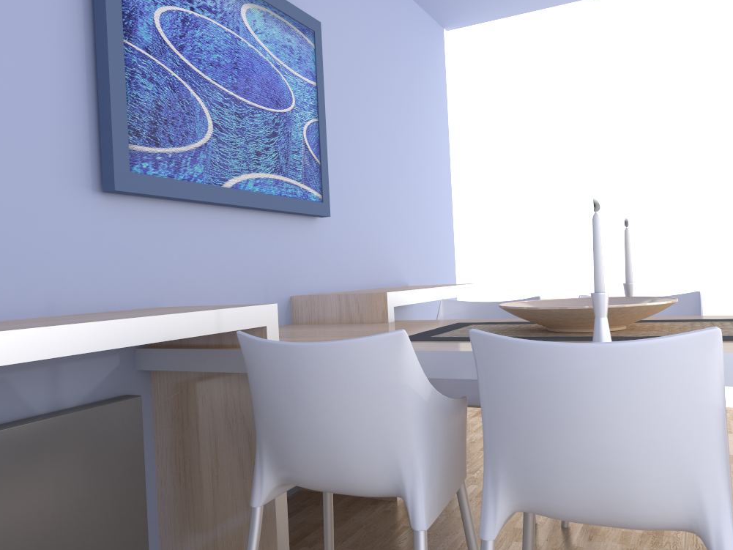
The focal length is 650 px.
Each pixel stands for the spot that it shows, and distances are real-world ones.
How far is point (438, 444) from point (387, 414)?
167mm

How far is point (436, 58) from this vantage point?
4.59 metres

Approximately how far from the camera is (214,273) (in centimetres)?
237

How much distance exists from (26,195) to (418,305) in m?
2.70

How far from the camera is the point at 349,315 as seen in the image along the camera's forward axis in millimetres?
2682

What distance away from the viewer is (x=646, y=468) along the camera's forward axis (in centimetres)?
114

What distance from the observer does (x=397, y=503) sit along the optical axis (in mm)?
2580

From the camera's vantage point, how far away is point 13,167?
1689 millimetres

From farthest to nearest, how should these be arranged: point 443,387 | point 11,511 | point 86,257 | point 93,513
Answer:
point 443,387 → point 86,257 → point 93,513 → point 11,511

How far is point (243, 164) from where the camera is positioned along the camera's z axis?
2.45m

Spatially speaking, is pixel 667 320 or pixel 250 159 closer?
pixel 667 320

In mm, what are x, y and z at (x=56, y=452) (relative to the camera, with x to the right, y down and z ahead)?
(-798, 457, 1672)

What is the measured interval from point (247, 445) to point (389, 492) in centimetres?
62

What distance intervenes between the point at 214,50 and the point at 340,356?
1.45m

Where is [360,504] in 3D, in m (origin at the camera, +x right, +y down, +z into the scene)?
(-0.02, 0.92, 2.59)

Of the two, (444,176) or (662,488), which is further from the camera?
(444,176)

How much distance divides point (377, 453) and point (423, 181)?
10.0ft

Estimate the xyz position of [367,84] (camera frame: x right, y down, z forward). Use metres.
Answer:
(0.01, -1.05, 3.59)

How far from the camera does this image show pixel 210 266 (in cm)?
236

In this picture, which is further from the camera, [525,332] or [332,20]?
[332,20]

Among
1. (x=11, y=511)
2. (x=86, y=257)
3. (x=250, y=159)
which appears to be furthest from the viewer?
(x=250, y=159)

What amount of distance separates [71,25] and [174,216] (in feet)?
2.13

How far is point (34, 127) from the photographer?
5.73 feet
